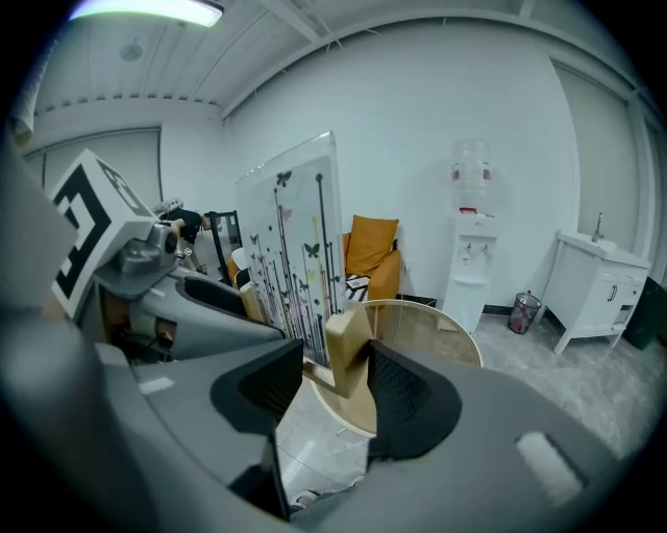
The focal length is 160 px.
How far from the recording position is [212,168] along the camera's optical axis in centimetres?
175.2

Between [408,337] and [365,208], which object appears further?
[365,208]

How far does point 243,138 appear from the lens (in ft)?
5.524

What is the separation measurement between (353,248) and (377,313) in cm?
62.6

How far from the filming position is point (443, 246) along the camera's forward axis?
41.14 inches

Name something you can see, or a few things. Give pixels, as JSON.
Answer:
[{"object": "white cabinet", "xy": [590, 280]}, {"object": "panel", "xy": [292, 245]}, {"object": "water dispenser", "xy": [470, 229]}]

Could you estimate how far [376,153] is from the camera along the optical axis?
1.072 meters

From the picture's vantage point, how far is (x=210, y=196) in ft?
5.999

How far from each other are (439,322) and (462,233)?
0.526 meters

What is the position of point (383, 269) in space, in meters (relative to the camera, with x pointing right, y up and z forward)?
(0.281, -0.032, 0.899)

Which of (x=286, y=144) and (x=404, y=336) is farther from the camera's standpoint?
(x=286, y=144)

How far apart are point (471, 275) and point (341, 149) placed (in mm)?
1382

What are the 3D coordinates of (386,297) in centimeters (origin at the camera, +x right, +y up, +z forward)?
(28.1, -18.5, 83.2)

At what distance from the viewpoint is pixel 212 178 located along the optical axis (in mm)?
1794

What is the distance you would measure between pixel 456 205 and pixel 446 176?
27.5 cm

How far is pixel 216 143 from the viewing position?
169.2cm

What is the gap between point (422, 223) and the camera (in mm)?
1079

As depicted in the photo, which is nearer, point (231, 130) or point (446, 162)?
point (446, 162)
